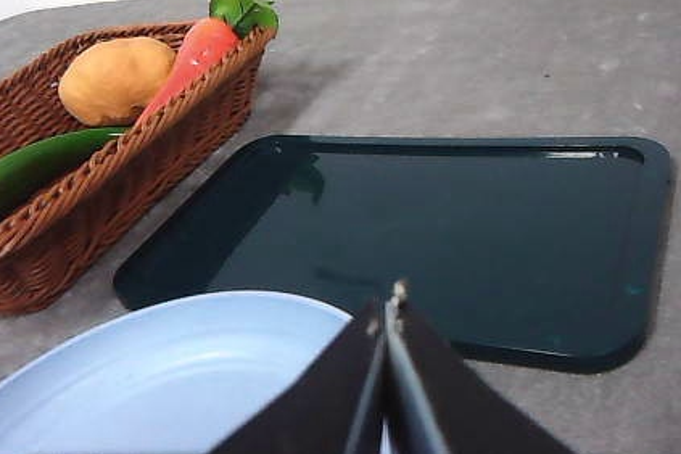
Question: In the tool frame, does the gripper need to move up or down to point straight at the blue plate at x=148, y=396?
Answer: Move the gripper down.

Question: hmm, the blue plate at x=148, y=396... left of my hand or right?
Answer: Left, as far as I can tell.

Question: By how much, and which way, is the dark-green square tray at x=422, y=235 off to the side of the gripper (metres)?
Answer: Estimate: 0.02 metres to the right.

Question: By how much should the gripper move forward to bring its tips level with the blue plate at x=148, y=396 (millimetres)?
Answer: Close to 156 millimetres.

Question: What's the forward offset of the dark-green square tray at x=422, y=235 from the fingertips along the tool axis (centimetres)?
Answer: About 22 centimetres along the axis.

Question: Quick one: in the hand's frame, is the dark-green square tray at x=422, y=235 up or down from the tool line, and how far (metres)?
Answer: Move 0.09 metres down.

